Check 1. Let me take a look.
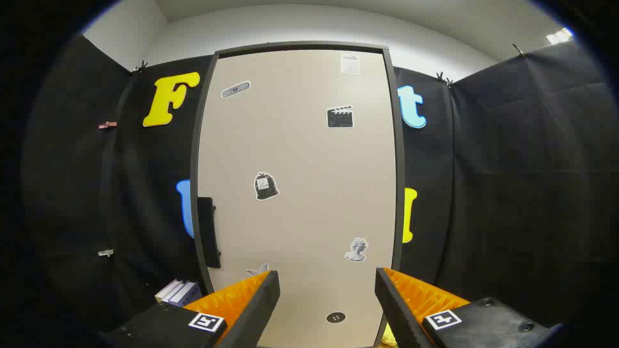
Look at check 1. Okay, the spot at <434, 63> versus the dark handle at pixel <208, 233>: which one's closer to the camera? The dark handle at pixel <208, 233>
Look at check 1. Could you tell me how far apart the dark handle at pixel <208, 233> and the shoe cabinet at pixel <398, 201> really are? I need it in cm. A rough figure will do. Approximately 34 cm
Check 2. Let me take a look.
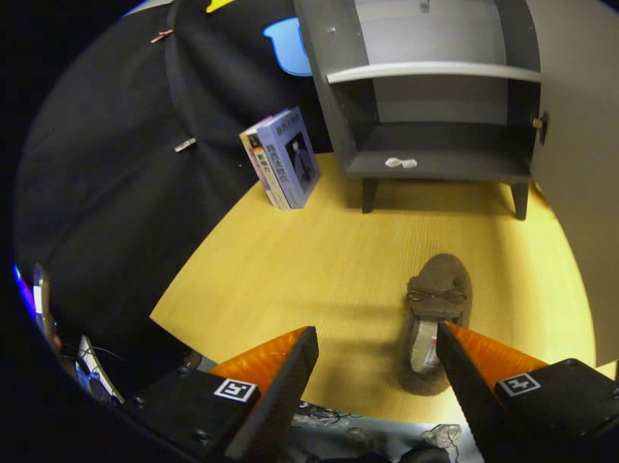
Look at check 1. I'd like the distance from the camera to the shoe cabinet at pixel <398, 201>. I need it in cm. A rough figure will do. Approximately 33 cm
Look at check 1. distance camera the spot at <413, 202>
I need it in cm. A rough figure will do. Approximately 85 cm
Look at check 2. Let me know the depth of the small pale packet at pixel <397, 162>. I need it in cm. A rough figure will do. Approximately 43 cm
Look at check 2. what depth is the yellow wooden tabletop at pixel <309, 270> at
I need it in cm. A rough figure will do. Approximately 46 cm
